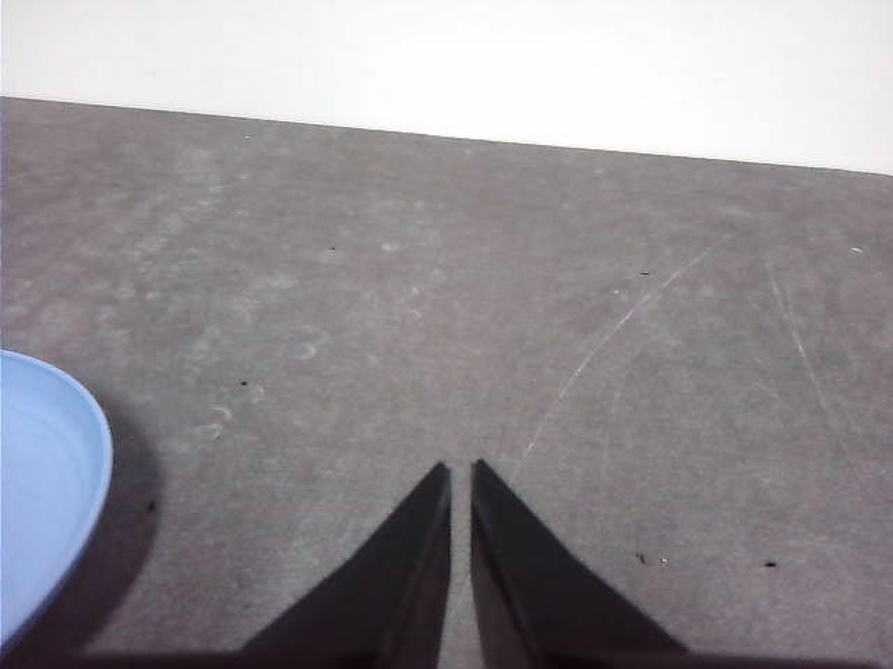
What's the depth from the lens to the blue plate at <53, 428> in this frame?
Roughly 0.268 m from the viewpoint.
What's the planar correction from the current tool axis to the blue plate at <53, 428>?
Go 0.172 m to the left and 0.063 m down.
